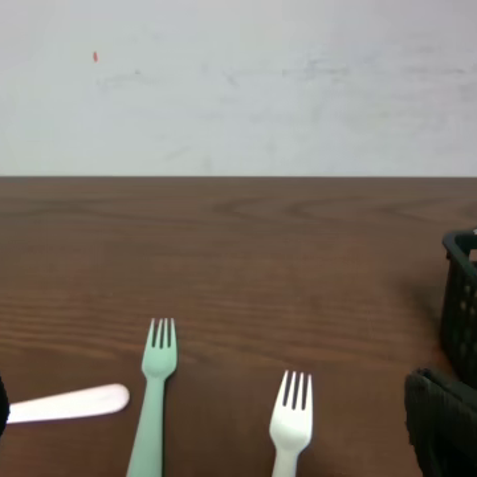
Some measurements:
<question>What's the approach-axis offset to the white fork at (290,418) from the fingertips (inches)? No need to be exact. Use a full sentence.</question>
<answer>In the pointing direction, the distance still to close between the jaws and the white fork at (290,418) is 5 inches.</answer>
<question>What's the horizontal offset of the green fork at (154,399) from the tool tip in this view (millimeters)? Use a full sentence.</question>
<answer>The left-right offset of the green fork at (154,399) with respect to the end effector is 31 millimeters left.</answer>
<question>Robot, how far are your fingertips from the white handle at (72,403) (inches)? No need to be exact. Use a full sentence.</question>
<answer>The white handle at (72,403) lies roughly 9 inches from the fingertips.</answer>
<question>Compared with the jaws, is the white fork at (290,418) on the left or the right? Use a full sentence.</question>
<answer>Measured against the claw, the white fork at (290,418) lies right.</answer>
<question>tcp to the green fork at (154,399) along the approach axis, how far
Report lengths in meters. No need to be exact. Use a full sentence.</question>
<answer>The fingertips would come level with the green fork at (154,399) after a forward move of 0.14 meters.</answer>
